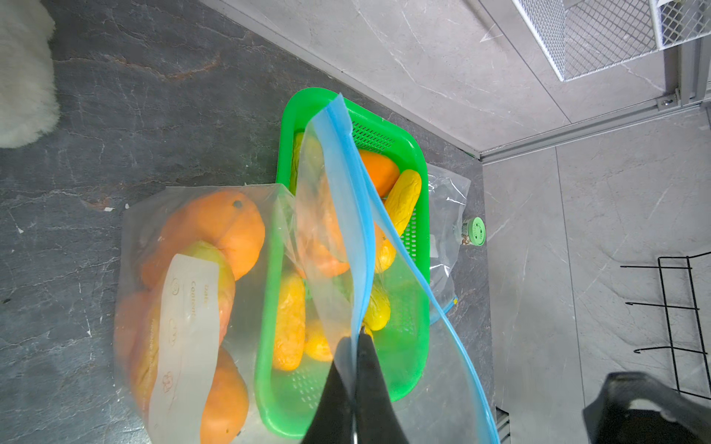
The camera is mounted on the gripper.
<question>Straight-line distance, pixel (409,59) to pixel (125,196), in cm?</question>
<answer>I get 47.7 cm.</answer>
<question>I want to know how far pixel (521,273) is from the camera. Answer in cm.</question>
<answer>Looks like 75.4 cm.</answer>
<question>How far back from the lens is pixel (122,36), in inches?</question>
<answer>Somewhere near 11.0 in.</answer>
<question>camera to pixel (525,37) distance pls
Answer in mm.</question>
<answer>About 419 mm from the camera.</answer>
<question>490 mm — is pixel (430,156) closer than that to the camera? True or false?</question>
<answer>False.</answer>
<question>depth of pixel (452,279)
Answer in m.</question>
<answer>I'd estimate 0.617 m.</answer>
